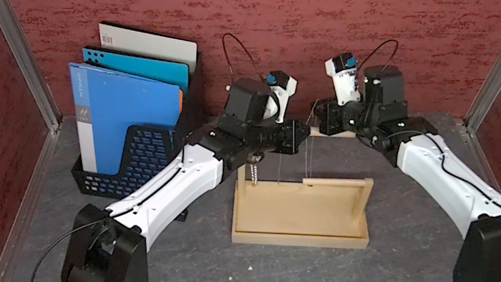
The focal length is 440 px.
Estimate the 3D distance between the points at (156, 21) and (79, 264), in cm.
66.8
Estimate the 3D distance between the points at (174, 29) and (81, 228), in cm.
66.8
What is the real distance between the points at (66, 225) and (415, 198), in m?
0.84
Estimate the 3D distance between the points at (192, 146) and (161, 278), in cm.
40.7
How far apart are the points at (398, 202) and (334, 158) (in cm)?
19.7
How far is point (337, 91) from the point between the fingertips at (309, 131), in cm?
9.8
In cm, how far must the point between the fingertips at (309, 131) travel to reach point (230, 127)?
22.2
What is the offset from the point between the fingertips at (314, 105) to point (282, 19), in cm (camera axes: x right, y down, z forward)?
-5.8, -21.3, 9.8
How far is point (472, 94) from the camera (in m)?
1.21
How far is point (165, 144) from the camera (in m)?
0.87
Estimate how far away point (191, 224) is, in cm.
102.3
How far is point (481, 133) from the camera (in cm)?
125.9
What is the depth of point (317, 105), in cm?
90.2
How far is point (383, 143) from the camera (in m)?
0.69
